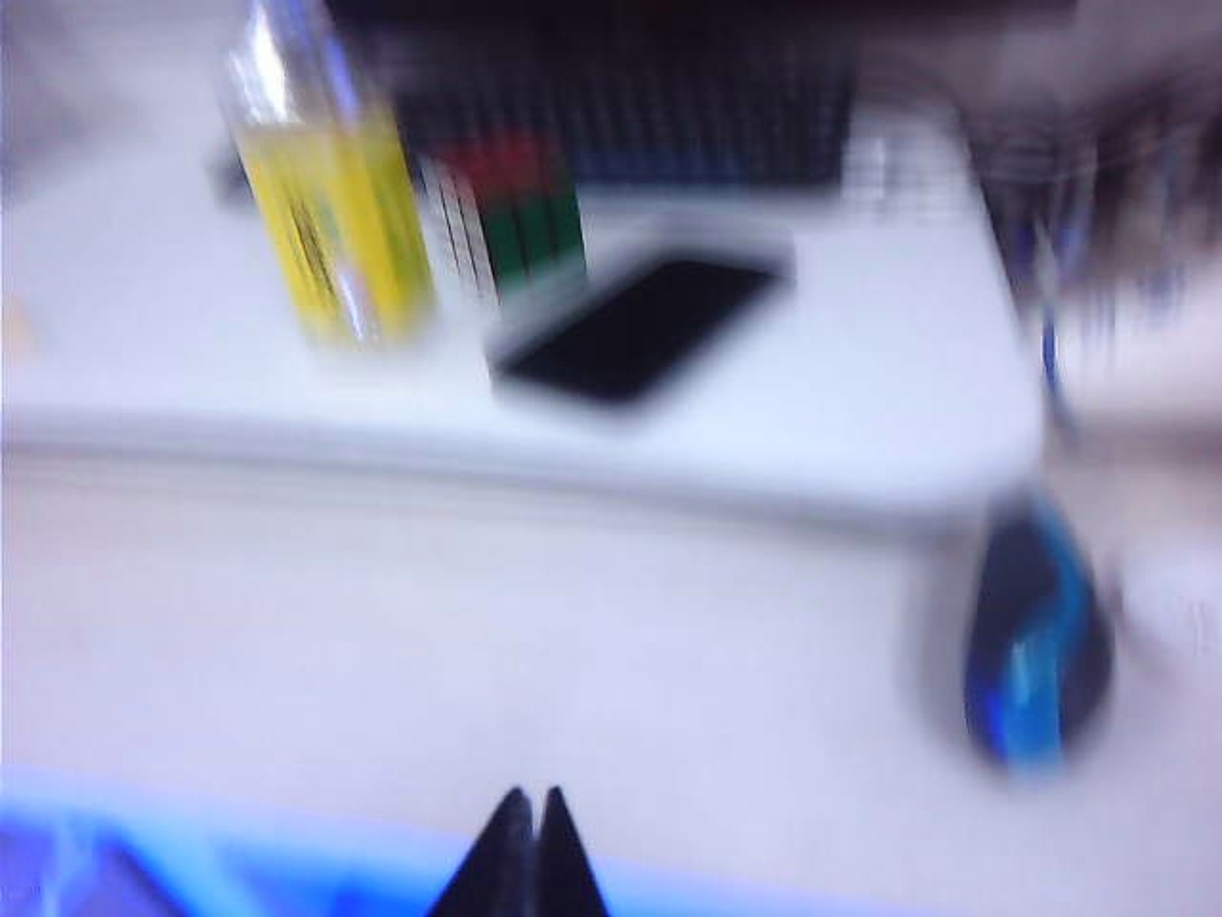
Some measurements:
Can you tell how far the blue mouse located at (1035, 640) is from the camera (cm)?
24.5

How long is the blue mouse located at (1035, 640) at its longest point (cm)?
8.1

